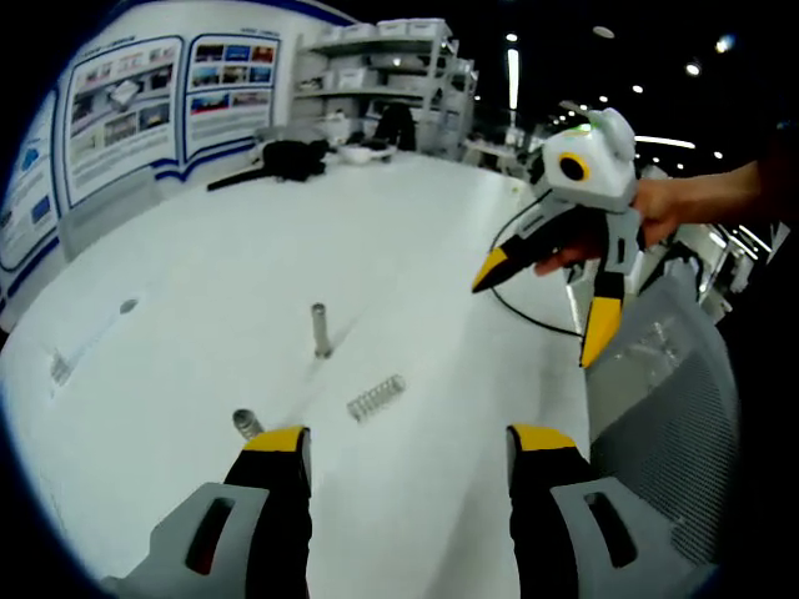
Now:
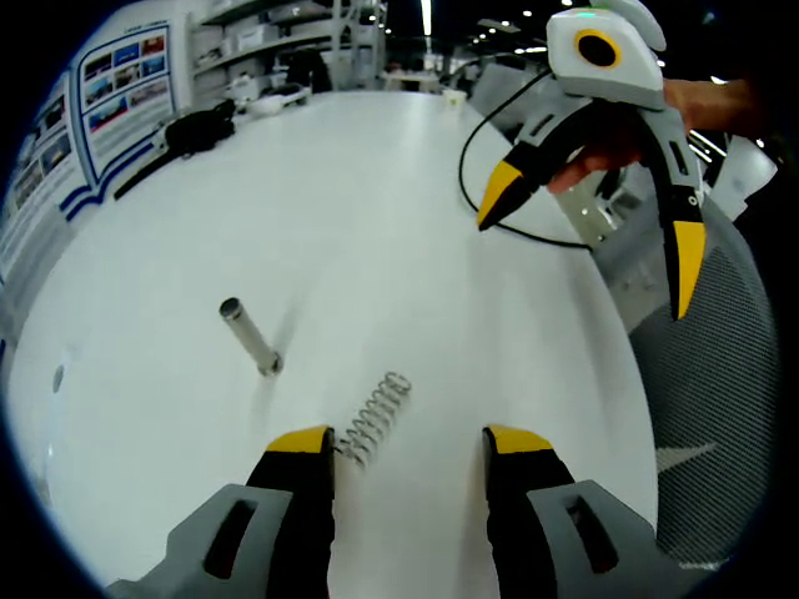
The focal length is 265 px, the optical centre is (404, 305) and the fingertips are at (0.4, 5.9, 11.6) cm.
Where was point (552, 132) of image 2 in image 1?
[538, 229]
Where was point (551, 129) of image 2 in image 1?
[538, 226]
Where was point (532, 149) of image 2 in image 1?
[520, 240]
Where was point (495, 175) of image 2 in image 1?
[490, 257]
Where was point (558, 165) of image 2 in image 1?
[543, 254]
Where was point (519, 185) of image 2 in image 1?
[505, 265]
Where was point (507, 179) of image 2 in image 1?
[496, 260]
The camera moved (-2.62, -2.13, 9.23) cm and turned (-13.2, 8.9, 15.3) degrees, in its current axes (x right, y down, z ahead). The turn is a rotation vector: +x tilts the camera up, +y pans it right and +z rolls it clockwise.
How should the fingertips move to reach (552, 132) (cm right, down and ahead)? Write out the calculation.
In image 1: (538, 229)
Lens distortion: too large to triangulate
Estimated depth ≈ 12.3 cm
Right of the camera ≈ 9.5 cm
Down from the camera ≈ -11.0 cm
From the fingertips = (right, down, depth) - fingertips = (9.5, -11.0, 12.3) - (0.4, 5.9, 11.6) = (9.1, -16.9, 0.7) cm
Would closing now pinch that exact spot? no
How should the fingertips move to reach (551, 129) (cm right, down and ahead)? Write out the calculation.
In image 1: (538, 226)
Lens distortion: too large to triangulate
Estimated depth ≈ 12.4 cm
Right of the camera ≈ 9.6 cm
Down from the camera ≈ -11.4 cm
From the fingertips = (right, down, depth) - fingertips = (9.6, -11.4, 12.4) - (0.4, 5.9, 11.6) = (9.2, -17.3, 0.8) cm
Would closing now pinch that exact spot? no
